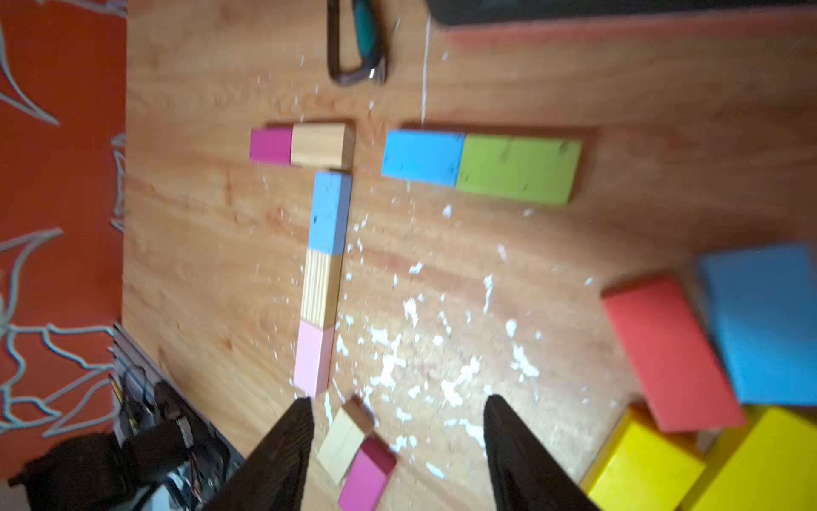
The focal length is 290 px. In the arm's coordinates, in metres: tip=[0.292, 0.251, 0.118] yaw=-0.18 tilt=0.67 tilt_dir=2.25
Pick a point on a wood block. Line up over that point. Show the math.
Wood block: pixel (685, 384)
Where the gripper would land: (485, 326)
Offset right in the picture ≈ 0.092 m
Offset up in the picture ≈ -0.007 m
Picture right, in the arm's axes = (cos(yaw), sin(yaw)) = (cos(-0.18), sin(-0.18)) = (0.984, -0.179)
Picture up, in the arm's axes = (-sin(yaw), cos(yaw)) = (0.179, 0.984)
Move = offset right * picture right + offset up * picture up = 0.092 * (0.984, -0.179) + (-0.007) * (0.179, 0.984) = (0.089, -0.023) m
Target = tip + move = (0.292, 0.251) + (0.089, -0.023) = (0.381, 0.228) m
Length of the move = sqrt(0.089^2 + (-0.023)^2) = 0.092 m
Already lined up (within 0.02 m)? 0.092 >= 0.02, so no
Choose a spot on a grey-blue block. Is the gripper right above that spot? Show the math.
Grey-blue block: pixel (333, 183)
Where the gripper would land: (485, 326)
Offset right in the picture ≈ -0.119 m
Offset up in the picture ≈ 0.093 m
Picture right, in the arm's axes = (cos(yaw), sin(yaw)) = (cos(-0.18), sin(-0.18)) = (0.984, -0.179)
Picture up, in the arm's axes = (-sin(yaw), cos(yaw)) = (0.179, 0.984)
Move = offset right * picture right + offset up * picture up = -0.119 * (0.984, -0.179) + 0.093 * (0.179, 0.984) = (-0.100, 0.113) m
Target = tip + move = (0.292, 0.251) + (-0.100, 0.113) = (0.192, 0.364) m
Length of the move = sqrt((-0.100)^2 + 0.113^2) = 0.151 m
Lined up (within 0.02 m)? 0.151 >= 0.02, so no
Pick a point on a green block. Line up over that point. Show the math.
Green block: pixel (512, 167)
Where the gripper would land: (485, 326)
Offset right in the picture ≈ 0.017 m
Offset up in the picture ≈ 0.091 m
Picture right, in the arm's axes = (cos(yaw), sin(yaw)) = (cos(-0.18), sin(-0.18)) = (0.984, -0.179)
Picture up, in the arm's axes = (-sin(yaw), cos(yaw)) = (0.179, 0.984)
Move = offset right * picture right + offset up * picture up = 0.017 * (0.984, -0.179) + 0.091 * (0.179, 0.984) = (0.033, 0.087) m
Target = tip + move = (0.292, 0.251) + (0.033, 0.087) = (0.325, 0.338) m
Length of the move = sqrt(0.033^2 + 0.087^2) = 0.093 m
Already lined up (within 0.02 m)? 0.093 >= 0.02, so no
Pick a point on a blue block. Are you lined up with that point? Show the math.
Blue block: pixel (424, 155)
Where the gripper would land: (485, 326)
Offset right in the picture ≈ -0.038 m
Offset up in the picture ≈ 0.104 m
Picture right, in the arm's axes = (cos(yaw), sin(yaw)) = (cos(-0.18), sin(-0.18)) = (0.984, -0.179)
Picture up, in the arm's axes = (-sin(yaw), cos(yaw)) = (0.179, 0.984)
Move = offset right * picture right + offset up * picture up = -0.038 * (0.984, -0.179) + 0.104 * (0.179, 0.984) = (-0.019, 0.109) m
Target = tip + move = (0.292, 0.251) + (-0.019, 0.109) = (0.273, 0.360) m
Length of the move = sqrt((-0.019)^2 + 0.109^2) = 0.111 m
Lined up (within 0.02 m)? 0.111 >= 0.02, so no
